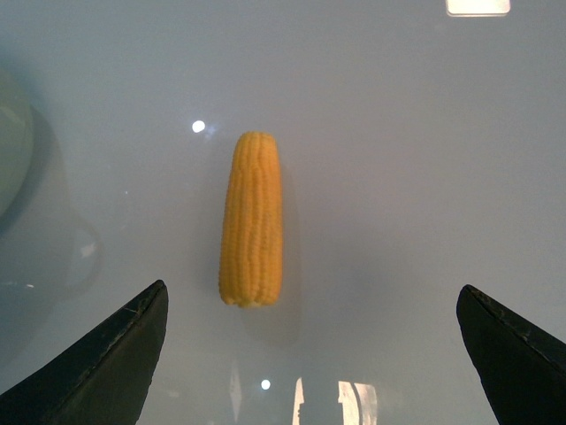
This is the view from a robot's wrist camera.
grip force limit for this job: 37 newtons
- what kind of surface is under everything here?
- it's a smooth, shiny grey surface with some light reflections on it.
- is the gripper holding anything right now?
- no, nothing
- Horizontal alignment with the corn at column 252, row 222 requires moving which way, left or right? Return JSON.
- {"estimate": "left"}
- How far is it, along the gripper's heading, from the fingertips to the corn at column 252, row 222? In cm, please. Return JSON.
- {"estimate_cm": 15.6}
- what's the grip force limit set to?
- 37 newtons
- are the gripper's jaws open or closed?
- they're open
